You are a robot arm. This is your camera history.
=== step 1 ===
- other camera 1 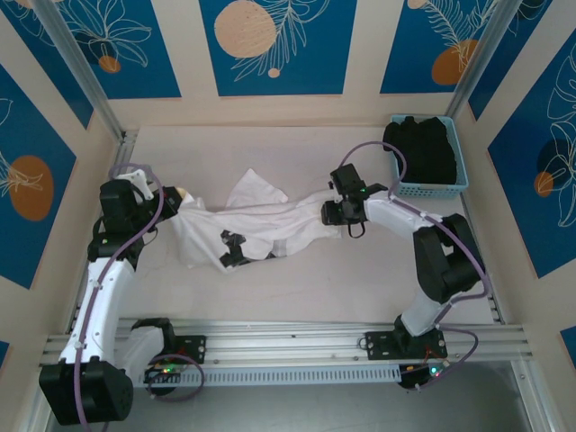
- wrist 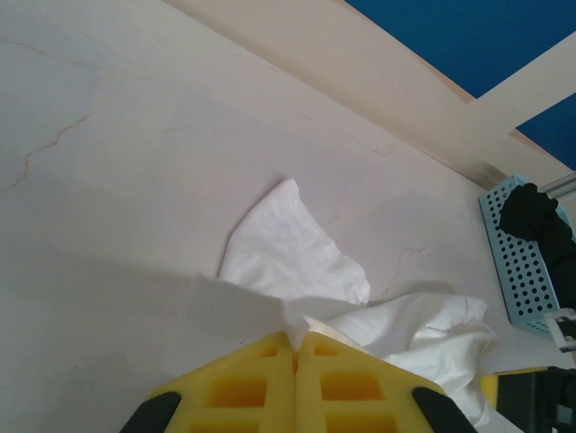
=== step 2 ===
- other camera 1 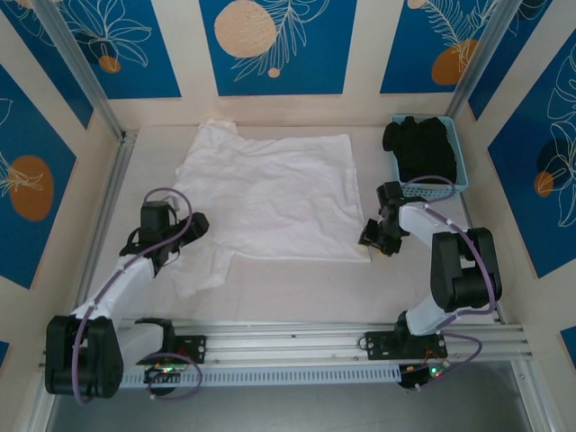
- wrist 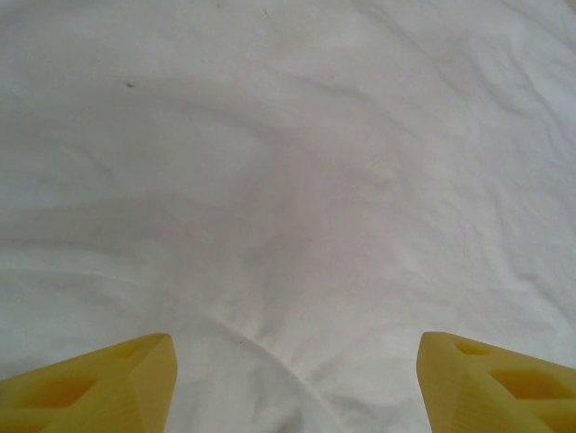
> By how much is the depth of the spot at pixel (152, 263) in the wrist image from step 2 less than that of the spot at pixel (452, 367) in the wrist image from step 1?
24 centimeters
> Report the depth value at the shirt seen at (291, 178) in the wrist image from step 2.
20 centimeters
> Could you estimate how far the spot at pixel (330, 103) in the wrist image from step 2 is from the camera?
23 centimeters
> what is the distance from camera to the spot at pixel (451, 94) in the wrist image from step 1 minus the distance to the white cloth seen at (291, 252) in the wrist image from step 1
21 centimeters
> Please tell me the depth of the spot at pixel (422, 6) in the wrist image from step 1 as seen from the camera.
47 centimeters
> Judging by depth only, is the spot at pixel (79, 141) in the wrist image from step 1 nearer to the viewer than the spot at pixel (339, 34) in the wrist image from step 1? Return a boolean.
true
